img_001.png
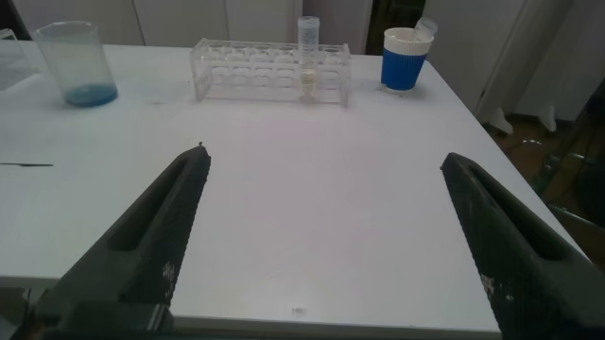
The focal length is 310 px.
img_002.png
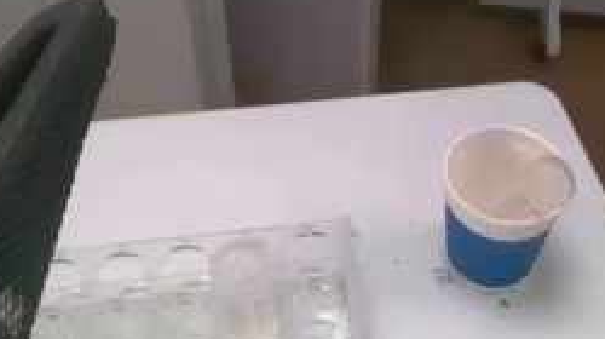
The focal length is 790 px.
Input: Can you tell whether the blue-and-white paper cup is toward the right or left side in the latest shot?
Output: Right.
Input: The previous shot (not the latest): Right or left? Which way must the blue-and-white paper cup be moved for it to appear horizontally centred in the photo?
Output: Left.
